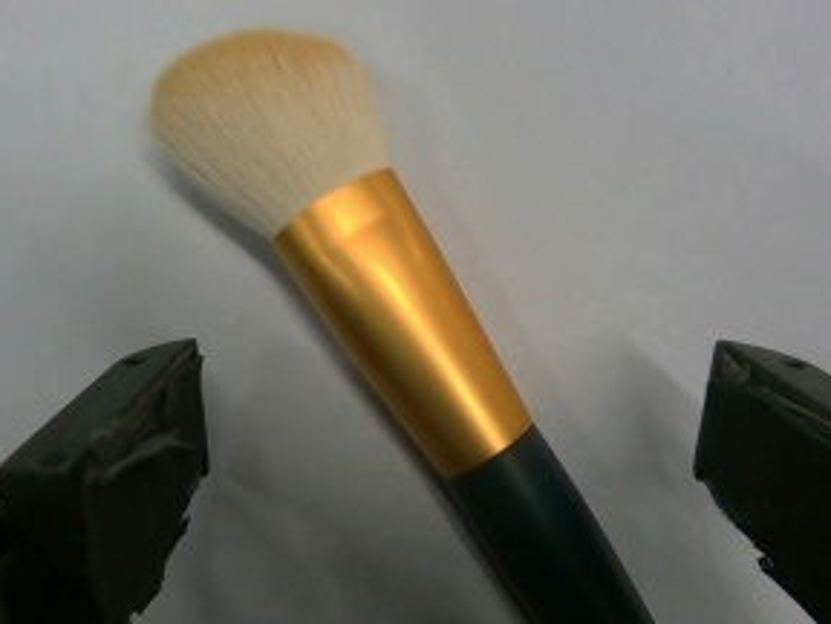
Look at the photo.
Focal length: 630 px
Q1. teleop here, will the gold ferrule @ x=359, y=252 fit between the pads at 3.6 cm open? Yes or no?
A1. Yes

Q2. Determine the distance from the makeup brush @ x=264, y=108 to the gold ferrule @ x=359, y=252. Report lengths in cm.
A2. 3 cm

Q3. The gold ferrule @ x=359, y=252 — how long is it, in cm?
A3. 5 cm

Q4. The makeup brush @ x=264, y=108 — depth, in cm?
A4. 10 cm

